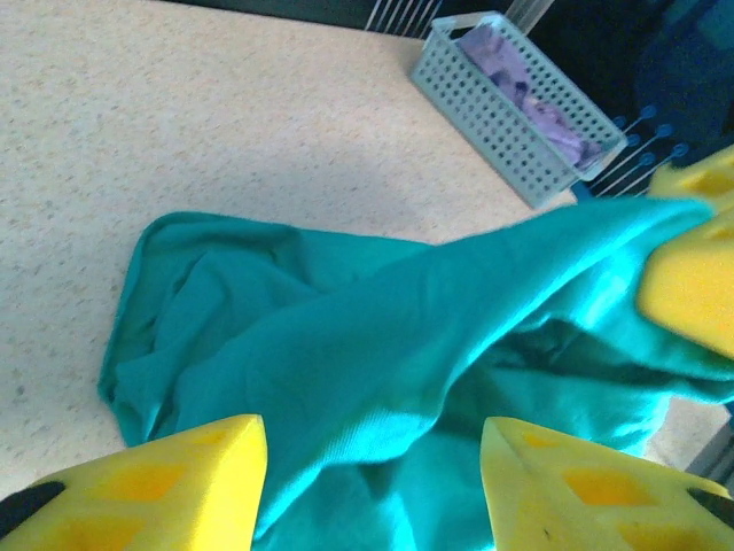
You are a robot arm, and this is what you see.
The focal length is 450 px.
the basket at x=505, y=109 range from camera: 57.2 centimetres.
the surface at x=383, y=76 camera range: 62.3 centimetres.
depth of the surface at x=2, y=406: 26.0 centimetres.
